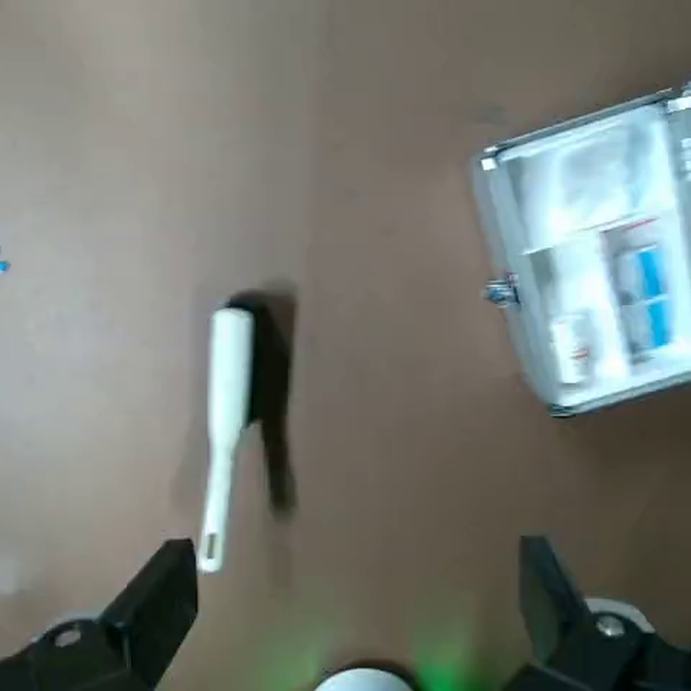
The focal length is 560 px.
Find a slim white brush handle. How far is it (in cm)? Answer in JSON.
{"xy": [233, 324], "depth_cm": 54.9}
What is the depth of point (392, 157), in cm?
56.8
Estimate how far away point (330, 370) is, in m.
0.621
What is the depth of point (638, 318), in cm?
51.5
